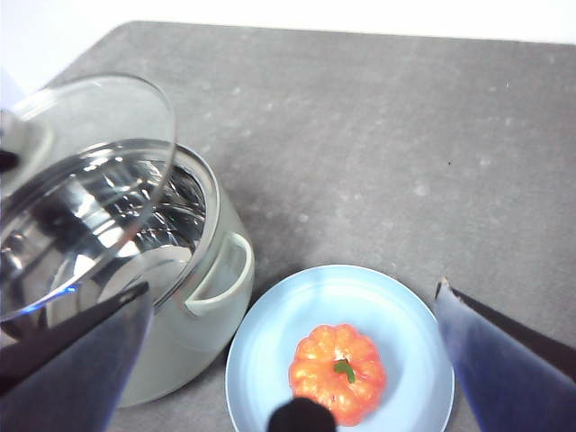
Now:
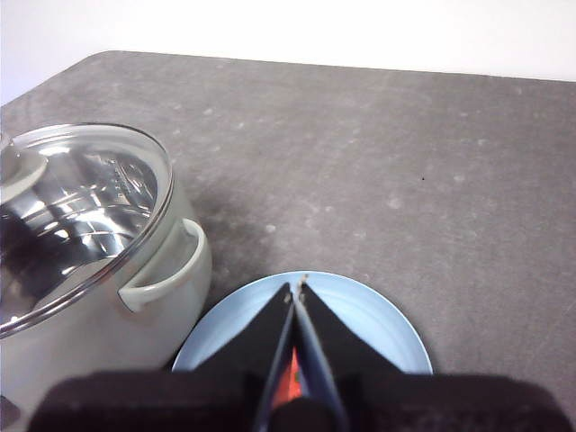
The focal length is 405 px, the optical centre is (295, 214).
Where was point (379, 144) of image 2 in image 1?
[406, 125]
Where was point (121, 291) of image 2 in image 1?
[187, 302]
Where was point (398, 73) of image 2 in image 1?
[426, 40]
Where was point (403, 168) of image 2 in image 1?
[430, 152]
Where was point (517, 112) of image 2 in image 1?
[548, 86]
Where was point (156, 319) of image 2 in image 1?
[215, 318]
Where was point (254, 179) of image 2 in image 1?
[286, 166]
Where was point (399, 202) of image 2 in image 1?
[425, 189]
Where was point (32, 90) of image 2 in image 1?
[65, 70]
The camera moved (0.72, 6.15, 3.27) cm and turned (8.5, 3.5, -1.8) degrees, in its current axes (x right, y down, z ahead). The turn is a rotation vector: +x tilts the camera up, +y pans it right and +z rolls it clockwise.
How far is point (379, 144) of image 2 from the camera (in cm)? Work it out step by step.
In image 1: (406, 125)
Lens distortion: small
With the camera's turn undone = (406, 125) rotated by (-8.5, -3.5, 1.8) degrees = (380, 190)
Disparity in y = 190 - 144 = 46 px
Pixels from centre = 190 - 214 = -24 px
Depth = (focal length * move down - pixels from centre * move ahead) / disparity = (405 * 6.15 - (-24) * 3.27) / 46 = (2490.75 - (-78.48)) / 46 = 2569.23 / 46 = 55.9 cm
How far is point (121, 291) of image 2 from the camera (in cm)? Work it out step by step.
In image 1: (187, 302)
Lens distortion: small
With the camera's turn undone = (187, 302) rotated by (-8.5, -3.5, 1.8) degrees = (151, 366)
Disparity in y = 366 - 291 = 75 px
Pixels from centre = 366 - 214 = 152 px
Depth = (focal length * move down - pixels from centre * move ahead) / disparity = (405 * 6.15 - 152 * 3.27) / 75 = (2490.75 - 497.04) / 75 = 1993.71 / 75 = 26.6 cm
